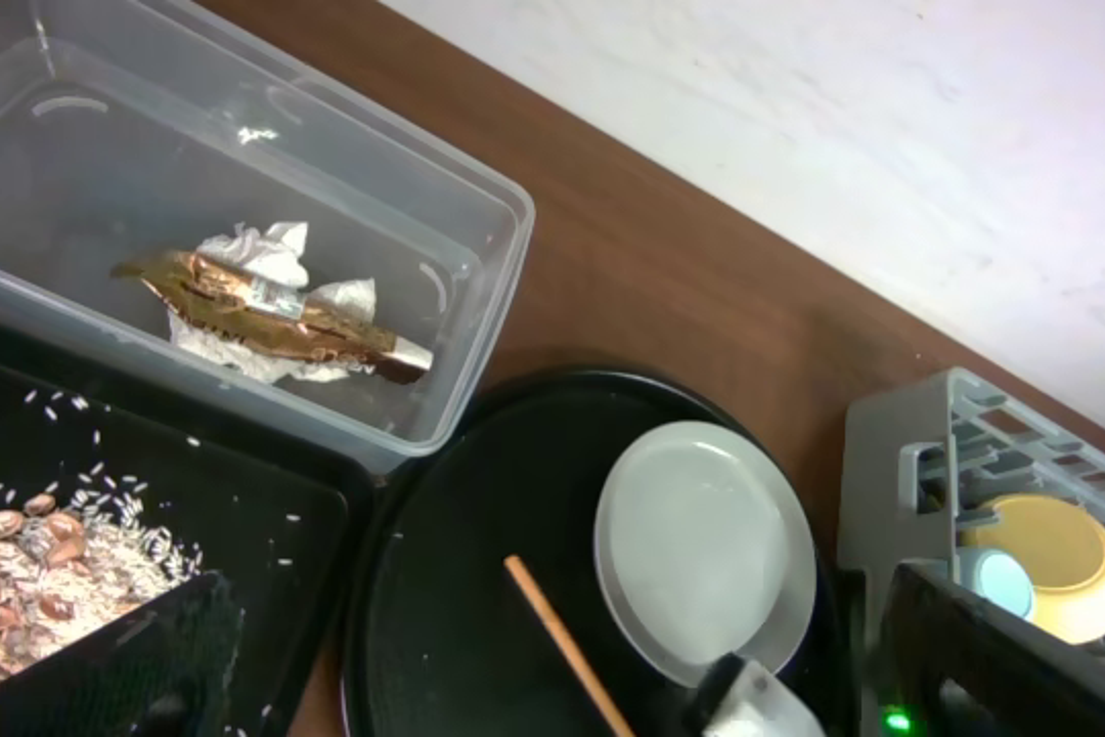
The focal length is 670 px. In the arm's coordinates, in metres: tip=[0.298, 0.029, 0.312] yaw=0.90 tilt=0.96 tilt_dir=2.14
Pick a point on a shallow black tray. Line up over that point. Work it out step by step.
Shallow black tray: at (262, 510)
Going straight down, the gripper lands at: (322, 653)
Offset right in the picture: about -0.043 m
Offset up in the picture: about 0.074 m
Picture right, in the arm's axes = (cos(yaw), sin(yaw)) = (cos(0.90), sin(0.90)) = (0.622, 0.783)
Picture up, in the arm's axes = (-sin(yaw), cos(yaw)) = (-0.783, 0.622)
Move = offset right * picture right + offset up * picture up = -0.043 * (0.622, 0.783) + 0.074 * (-0.783, 0.622) = (-0.085, 0.012) m
Target = tip + move = (0.298, 0.029) + (-0.085, 0.012) = (0.213, 0.041) m
Length of the move = sqrt((-0.085)^2 + 0.012^2) = 0.086 m
Lined up before moving (within 0.02 m)? 0.086 >= 0.02, so no
